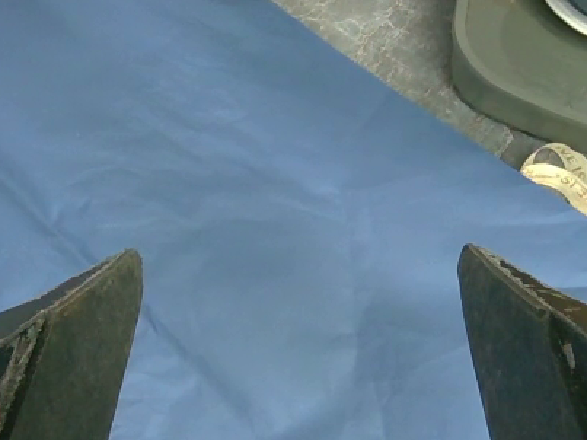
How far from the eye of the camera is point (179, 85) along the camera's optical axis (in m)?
0.468

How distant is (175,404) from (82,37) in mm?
309

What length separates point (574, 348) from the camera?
0.087m

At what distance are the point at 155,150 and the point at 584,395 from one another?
39.8 centimetres

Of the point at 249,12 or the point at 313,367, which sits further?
the point at 249,12

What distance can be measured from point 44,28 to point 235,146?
196 millimetres

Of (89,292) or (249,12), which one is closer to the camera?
(89,292)

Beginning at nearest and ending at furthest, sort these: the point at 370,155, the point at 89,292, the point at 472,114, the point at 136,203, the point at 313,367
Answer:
the point at 89,292
the point at 313,367
the point at 136,203
the point at 370,155
the point at 472,114

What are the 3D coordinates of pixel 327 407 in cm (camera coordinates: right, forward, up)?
(2.2, 38.3, -12.4)

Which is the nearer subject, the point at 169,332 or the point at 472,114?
the point at 169,332

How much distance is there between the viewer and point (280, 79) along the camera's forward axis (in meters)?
0.479

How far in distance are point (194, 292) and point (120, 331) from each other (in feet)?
0.897

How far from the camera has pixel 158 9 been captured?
49.6cm

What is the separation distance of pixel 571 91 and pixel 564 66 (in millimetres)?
27

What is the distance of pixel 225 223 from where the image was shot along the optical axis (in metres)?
0.426

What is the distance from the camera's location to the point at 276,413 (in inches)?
14.93

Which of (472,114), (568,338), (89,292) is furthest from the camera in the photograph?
(472,114)

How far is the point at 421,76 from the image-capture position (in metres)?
0.496

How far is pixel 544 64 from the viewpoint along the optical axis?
1.675ft

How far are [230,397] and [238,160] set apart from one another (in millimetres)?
175

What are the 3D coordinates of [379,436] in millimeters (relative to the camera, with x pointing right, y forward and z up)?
(56, 376, -141)

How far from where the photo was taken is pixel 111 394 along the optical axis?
0.128 metres

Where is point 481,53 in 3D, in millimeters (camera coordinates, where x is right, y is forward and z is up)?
(172, 509, 152)
